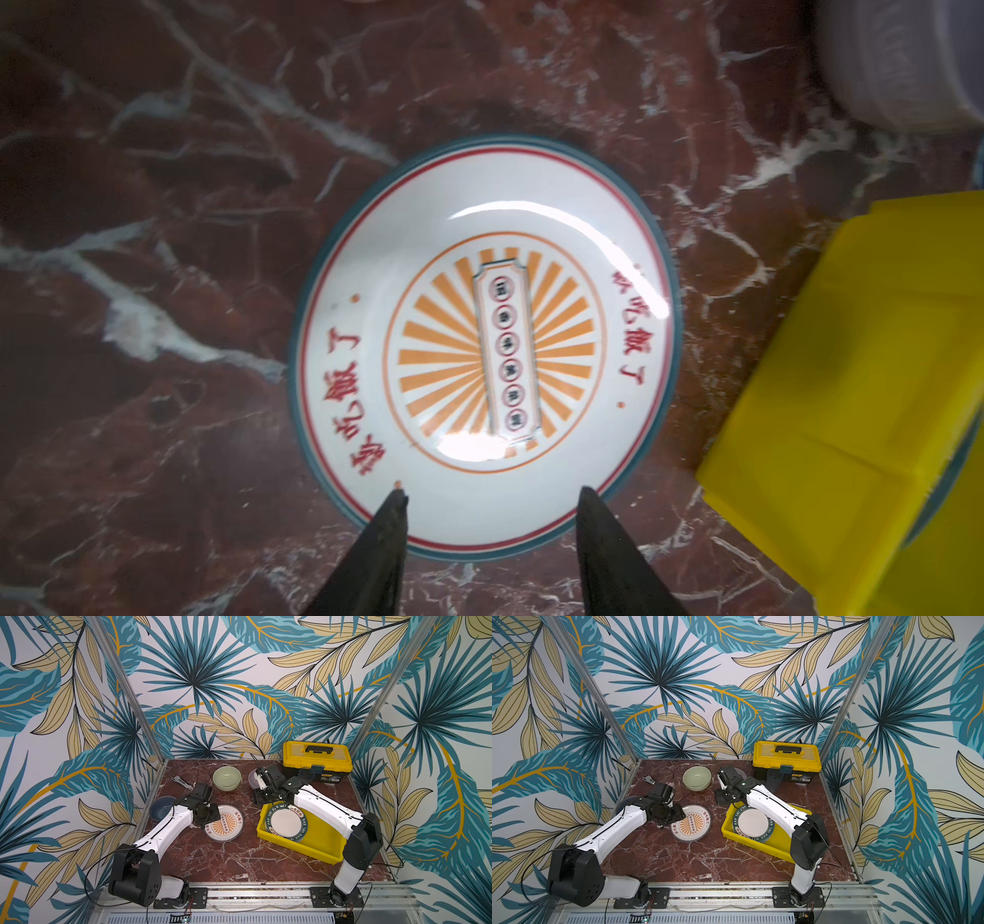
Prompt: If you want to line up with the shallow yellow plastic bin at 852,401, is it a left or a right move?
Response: Right

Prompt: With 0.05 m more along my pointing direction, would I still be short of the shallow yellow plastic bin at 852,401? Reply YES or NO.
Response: YES

